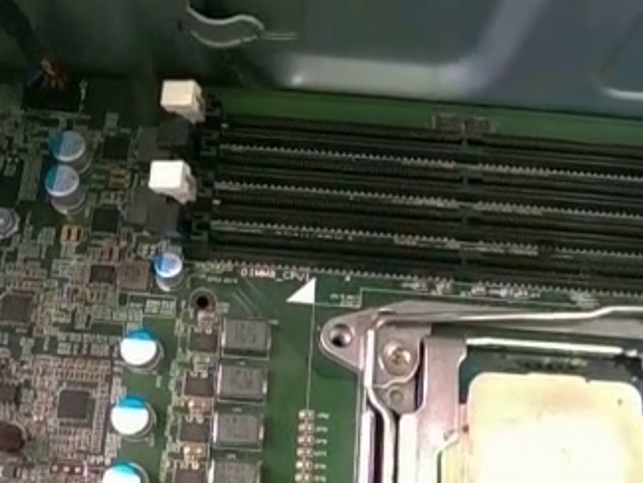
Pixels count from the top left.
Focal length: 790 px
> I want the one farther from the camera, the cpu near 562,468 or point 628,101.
point 628,101
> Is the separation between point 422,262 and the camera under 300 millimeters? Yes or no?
Yes
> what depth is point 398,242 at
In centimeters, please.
19.0
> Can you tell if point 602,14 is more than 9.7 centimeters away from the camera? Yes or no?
Yes
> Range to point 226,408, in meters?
0.172
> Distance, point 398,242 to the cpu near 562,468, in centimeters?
6.2
